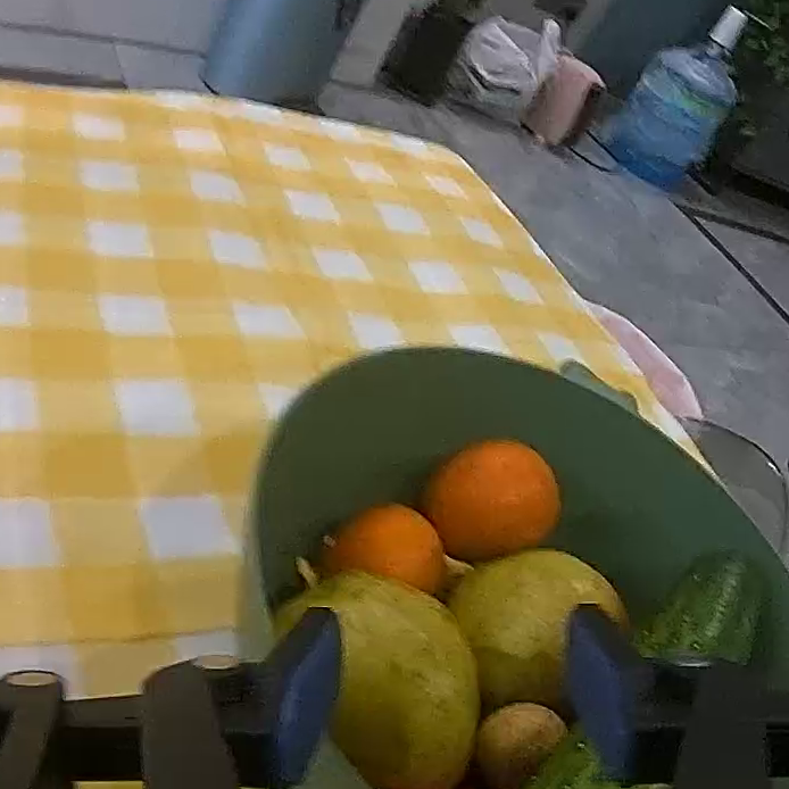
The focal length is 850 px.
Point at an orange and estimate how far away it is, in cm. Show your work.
Pixel: (491, 498)
Edges: (475, 444), (505, 554)
Size in pixels = sqrt((505 - 475)^2 + (554 - 444)^2) = 114 px
Physical size: about 3.7 cm
Depth = focal length * physical size / size in pixels = 850 * 3.7 / 114 = 27.6 cm
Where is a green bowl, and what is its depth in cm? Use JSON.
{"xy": [365, 437], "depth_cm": 25.9}
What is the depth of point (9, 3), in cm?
126.0
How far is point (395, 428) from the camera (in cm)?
26.7
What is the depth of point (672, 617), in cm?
23.9
